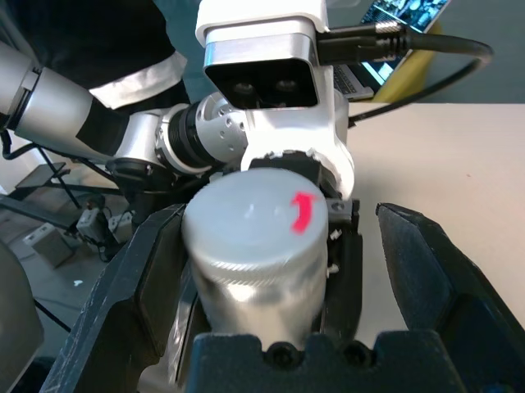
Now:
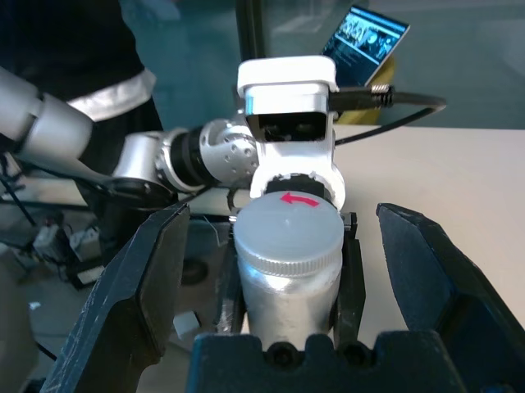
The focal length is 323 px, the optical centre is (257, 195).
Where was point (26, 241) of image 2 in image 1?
[70, 222]
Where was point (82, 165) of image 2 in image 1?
[82, 144]
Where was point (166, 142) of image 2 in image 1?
[165, 119]
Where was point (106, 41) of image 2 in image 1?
[133, 23]
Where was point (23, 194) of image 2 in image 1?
[68, 178]
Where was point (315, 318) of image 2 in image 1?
[289, 323]
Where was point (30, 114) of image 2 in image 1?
[24, 88]
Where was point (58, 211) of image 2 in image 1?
[99, 195]
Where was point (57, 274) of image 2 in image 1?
[97, 254]
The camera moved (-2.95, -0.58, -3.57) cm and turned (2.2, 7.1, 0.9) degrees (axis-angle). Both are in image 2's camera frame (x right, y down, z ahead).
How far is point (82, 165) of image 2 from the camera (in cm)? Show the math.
In image 1: (82, 144)
Lens distortion: small
With the camera's turn undone = (82, 144) rotated by (-2.2, -7.1, -0.9) degrees = (27, 156)
Shift in x = 27 − 82 = -55 px
Pixels from centre = 27 − 257 = -230 px
Depth = (focal length × move right − pixels from centre × move ahead) / shift = (323 × (-2.95) − (-230) × (-3.57)) / (-55) = (-952.85 − 821.1) / (-55) = -1773.95 / (-55) = 32.3 cm
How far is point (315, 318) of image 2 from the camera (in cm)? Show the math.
In image 1: (289, 323)
Lens distortion: small
With the camera's turn undone = (289, 323) rotated by (-2.2, -7.1, -0.9) degrees = (251, 337)
Shift in x = 251 − 315 = -64 px
Pixels from centre = 251 − 257 = -6 px
Depth = (focal length × move right − pixels from centre × move ahead) / shift = (323 × (-2.95) − (-6) × (-3.57)) / (-64) = (-952.85 − 21.42) / (-64) = -974.27 / (-64) = 15.2 cm
